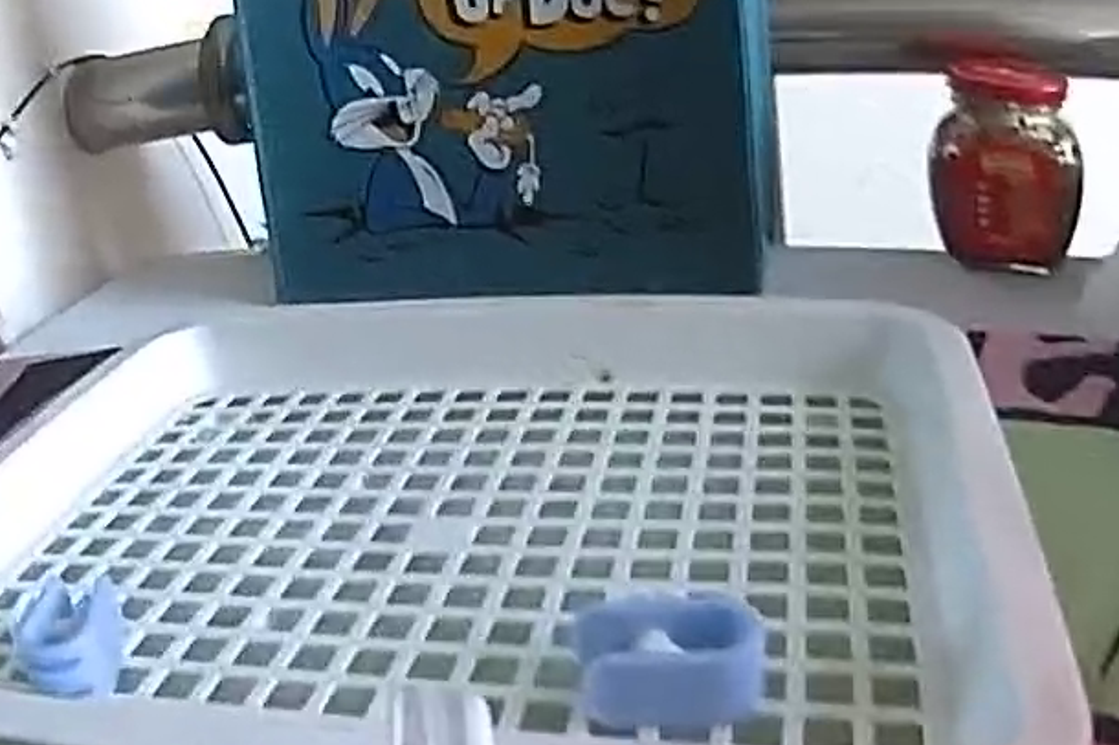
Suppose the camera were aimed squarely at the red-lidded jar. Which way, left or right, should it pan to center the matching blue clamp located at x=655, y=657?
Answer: Left
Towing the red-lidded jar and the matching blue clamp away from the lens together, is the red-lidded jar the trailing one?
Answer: No
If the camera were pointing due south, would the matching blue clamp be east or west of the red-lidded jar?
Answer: East
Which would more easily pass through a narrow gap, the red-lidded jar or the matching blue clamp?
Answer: The matching blue clamp
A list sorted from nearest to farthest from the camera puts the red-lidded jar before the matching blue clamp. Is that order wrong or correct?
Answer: Wrong
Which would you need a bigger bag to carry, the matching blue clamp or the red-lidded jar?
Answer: The red-lidded jar
